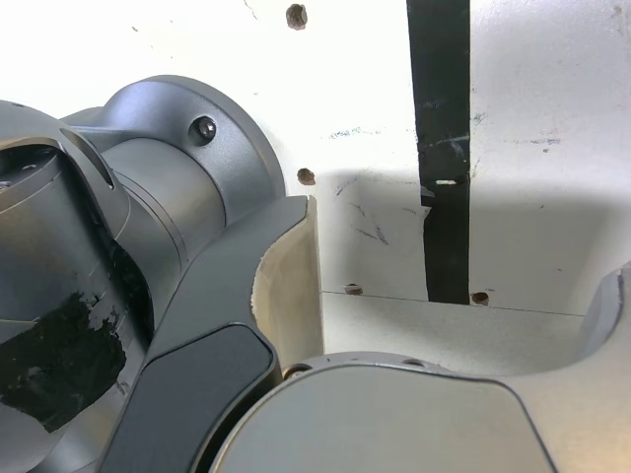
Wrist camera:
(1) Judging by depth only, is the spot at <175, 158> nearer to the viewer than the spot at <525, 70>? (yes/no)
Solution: No
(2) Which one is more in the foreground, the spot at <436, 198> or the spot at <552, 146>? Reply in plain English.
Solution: The spot at <552, 146>, it seems.
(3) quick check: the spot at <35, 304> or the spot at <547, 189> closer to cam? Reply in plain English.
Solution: The spot at <35, 304> is the nearer one.
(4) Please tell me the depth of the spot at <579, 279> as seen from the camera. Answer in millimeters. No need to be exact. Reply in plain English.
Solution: I'd say 167 millimetres.
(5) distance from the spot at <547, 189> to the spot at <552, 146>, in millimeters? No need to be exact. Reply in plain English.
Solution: Roughly 18 millimetres.
